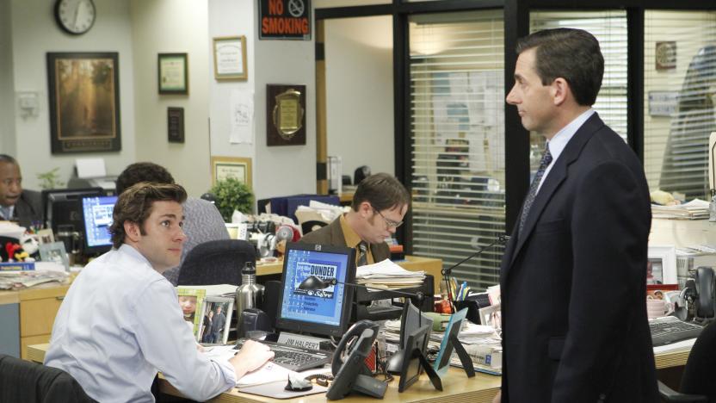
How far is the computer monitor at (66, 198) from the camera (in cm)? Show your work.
Endpoints: (41, 196), (106, 194)
Actual span ≈ 40.7 cm
Span in the image = √((106 − 41)² + (196 − 194)²) = 65 px
Focal length ≈ 1040 px
Depth = focal length × actual span ÷ span in the image = 1040 × 40.7 ÷ 65 = 651.2 cm
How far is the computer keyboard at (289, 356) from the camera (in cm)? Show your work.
Endpoints: (235, 346), (330, 363)
Actual span ≈ 32.8 cm
Span in the image = √((330 − 235)² + (363 − 346)²) = 97 px
Depth = focal length × actual span ÷ span in the image = 1040 × 32.8 ÷ 97 = 351.7 cm
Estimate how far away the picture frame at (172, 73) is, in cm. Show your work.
Endpoints: (172, 53), (172, 95)
Actual span ≈ 38.0 cm
Span in the image = 95 − 53 = 42 px
Depth = focal length × actual span ÷ span in the image = 1040 × 38.0 ÷ 42 = 941.0 cm
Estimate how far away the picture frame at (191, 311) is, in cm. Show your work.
Endpoints: (198, 287), (199, 343)
Actual span ≈ 20.4 cm
Span in the image = √((199 − 198)² + (343 − 287)²) = 56 px
Depth = focal length × actual span ÷ span in the image = 1040 × 20.4 ÷ 56 = 378.9 cm
